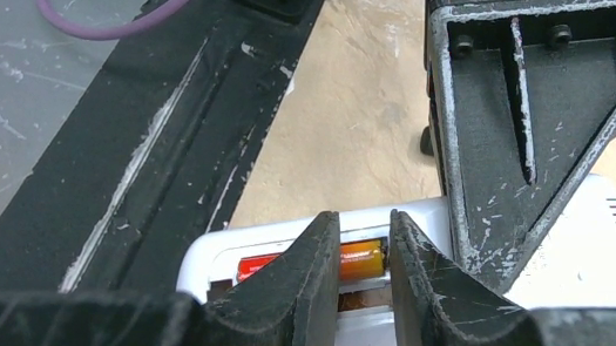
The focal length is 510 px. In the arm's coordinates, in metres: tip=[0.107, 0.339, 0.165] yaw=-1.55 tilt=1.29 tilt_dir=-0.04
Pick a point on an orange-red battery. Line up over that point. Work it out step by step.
Orange-red battery: pixel (364, 255)
Where the gripper would land: (362, 228)
Error right in the image: about 0.001 m
Error up in the image: about -0.008 m
Image right, in the arm's axes = (cos(yaw), sin(yaw)) = (cos(-1.55), sin(-1.55)) = (0.021, -1.000)
Image up, in the arm's axes = (-sin(yaw), cos(yaw)) = (1.000, 0.021)
Move = error right * image right + error up * image up = 0.001 * (0.021, -1.000) + (-0.008) * (1.000, 0.021) = (-0.008, -0.001) m
New position = tip + move = (0.107, 0.339) + (-0.008, -0.001) = (0.099, 0.338) m
Length of the move = sqrt((-0.008)^2 + (-0.001)^2) = 0.008 m
Already lined up (within 0.02 m)? 0.008 < 0.02, so yes
